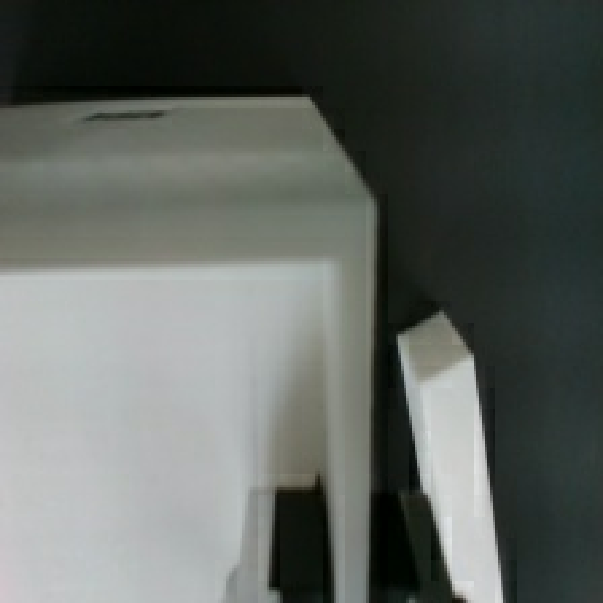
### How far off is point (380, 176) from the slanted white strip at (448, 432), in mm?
approximately 63 mm

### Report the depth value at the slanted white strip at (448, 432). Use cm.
approximately 16.5 cm

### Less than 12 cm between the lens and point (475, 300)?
no

